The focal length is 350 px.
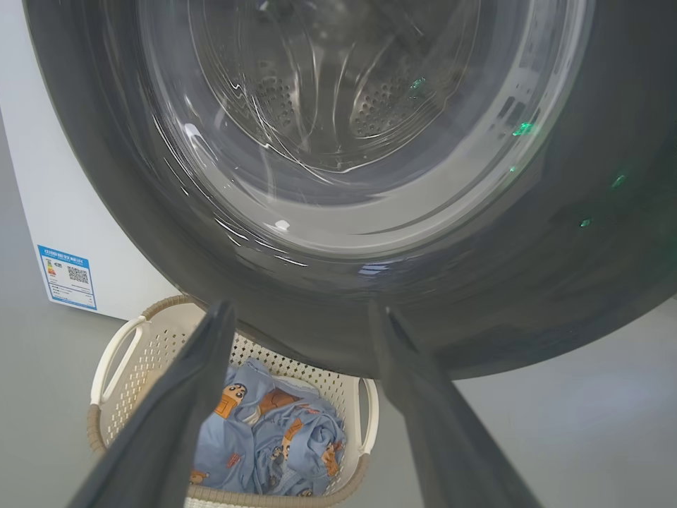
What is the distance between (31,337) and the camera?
0.449m

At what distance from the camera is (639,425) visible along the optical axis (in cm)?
78.1

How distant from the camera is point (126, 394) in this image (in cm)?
36.7

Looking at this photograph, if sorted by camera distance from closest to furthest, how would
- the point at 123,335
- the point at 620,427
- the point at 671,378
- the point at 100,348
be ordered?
the point at 123,335, the point at 100,348, the point at 620,427, the point at 671,378

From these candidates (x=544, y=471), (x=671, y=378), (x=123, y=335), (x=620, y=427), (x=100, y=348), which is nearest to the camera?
(x=123, y=335)

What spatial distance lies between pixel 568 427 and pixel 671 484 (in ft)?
0.735

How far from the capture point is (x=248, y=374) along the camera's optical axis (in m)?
0.446

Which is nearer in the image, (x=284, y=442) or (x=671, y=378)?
(x=284, y=442)

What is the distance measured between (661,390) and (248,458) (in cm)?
104.9

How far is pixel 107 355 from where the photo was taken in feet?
1.080

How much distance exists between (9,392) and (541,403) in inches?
34.89

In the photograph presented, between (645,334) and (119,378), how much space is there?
4.566 ft

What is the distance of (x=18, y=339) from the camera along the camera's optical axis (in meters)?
0.439

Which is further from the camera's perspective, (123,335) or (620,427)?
(620,427)

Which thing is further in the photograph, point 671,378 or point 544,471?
point 671,378

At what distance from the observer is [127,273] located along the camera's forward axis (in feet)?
1.425

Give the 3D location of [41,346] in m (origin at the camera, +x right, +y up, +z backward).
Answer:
(-0.409, -0.128, -0.446)

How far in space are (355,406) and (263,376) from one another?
0.124 m

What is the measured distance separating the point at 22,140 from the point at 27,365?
29.4 cm

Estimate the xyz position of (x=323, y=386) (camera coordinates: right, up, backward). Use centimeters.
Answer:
(-2.3, -18.8, -50.4)

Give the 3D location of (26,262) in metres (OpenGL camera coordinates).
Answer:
(-0.511, -0.015, -0.523)

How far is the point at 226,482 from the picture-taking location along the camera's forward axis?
0.393m

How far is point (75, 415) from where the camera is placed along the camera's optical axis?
40.5 centimetres
